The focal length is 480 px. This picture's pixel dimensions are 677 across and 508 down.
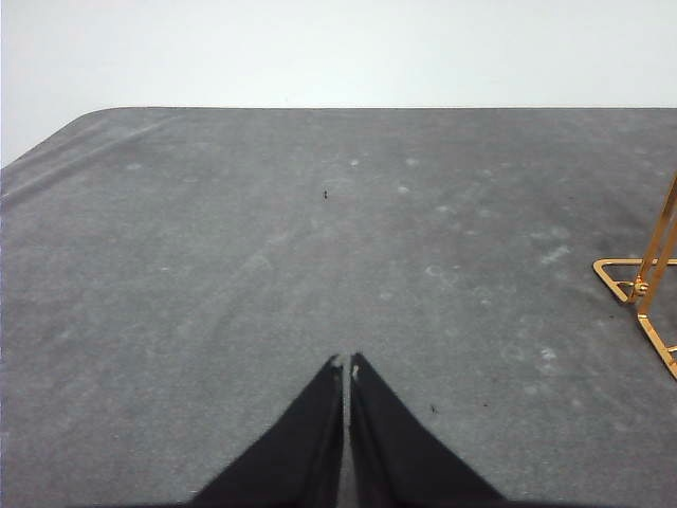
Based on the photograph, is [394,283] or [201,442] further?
[394,283]

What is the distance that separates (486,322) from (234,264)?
0.191 m

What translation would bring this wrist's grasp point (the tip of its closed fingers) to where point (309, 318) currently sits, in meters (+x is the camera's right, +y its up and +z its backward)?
(-0.026, -0.013, -0.196)

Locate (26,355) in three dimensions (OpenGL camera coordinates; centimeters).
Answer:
(-19.4, -6.1, -29.3)

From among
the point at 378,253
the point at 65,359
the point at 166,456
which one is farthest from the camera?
the point at 378,253

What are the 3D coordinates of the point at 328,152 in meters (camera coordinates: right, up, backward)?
(-0.021, 0.120, -0.565)

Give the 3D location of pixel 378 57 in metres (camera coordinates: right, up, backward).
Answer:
(0.044, 0.278, -0.679)

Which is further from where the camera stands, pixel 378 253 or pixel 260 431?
pixel 378 253

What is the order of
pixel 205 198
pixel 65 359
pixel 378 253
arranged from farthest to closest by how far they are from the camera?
pixel 205 198 → pixel 378 253 → pixel 65 359

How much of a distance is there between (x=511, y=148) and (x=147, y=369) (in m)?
0.467

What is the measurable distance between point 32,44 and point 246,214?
18.86 inches

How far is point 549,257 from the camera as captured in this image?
37.8 cm

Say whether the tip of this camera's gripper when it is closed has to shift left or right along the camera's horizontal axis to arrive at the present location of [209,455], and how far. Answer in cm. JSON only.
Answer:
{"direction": "left", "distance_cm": 6.8}

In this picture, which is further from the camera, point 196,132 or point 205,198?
point 196,132

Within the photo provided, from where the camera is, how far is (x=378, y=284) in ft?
1.148

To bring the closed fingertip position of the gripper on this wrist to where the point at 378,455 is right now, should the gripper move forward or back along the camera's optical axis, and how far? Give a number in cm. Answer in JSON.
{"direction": "back", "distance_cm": 4.4}

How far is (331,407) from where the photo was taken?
94mm

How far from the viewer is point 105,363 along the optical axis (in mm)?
286

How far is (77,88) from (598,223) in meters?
0.698

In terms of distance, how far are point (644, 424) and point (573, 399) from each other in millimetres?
34

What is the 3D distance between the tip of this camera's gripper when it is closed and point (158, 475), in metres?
0.156

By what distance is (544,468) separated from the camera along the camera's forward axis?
22.9 cm

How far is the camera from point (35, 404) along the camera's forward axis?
262mm

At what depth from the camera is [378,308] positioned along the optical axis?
12.90 inches

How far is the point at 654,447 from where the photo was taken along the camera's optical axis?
237 millimetres

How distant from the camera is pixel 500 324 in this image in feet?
1.028

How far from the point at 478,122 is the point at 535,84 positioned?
12.5 centimetres
